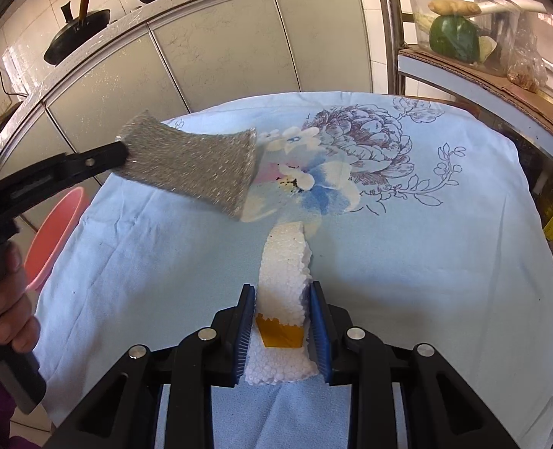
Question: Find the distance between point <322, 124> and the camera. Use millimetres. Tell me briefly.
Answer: Estimated at 226mm.

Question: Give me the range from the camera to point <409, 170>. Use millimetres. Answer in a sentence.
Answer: That's 168mm.

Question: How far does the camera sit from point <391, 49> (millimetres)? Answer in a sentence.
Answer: I'd say 314mm.

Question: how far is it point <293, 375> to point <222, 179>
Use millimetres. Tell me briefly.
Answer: Looks like 152mm.

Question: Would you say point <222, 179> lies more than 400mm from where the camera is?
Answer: no

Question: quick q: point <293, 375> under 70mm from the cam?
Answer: no

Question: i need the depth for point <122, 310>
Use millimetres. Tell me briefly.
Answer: About 152mm from the camera.

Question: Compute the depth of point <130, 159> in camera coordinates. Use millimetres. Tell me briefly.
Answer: Maybe 158mm.

